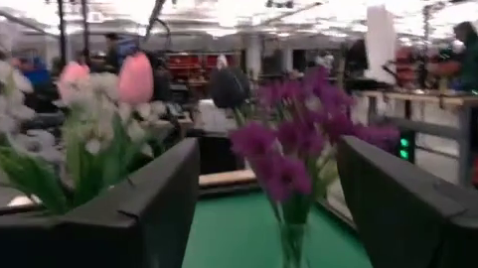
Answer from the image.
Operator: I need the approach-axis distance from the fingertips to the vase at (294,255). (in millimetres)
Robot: 190 millimetres
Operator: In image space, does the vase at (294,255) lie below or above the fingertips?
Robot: Below
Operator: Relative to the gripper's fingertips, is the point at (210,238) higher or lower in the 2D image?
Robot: Lower
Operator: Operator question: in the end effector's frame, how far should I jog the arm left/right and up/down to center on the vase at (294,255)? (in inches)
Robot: Right: 2.3 inches; down: 9.5 inches
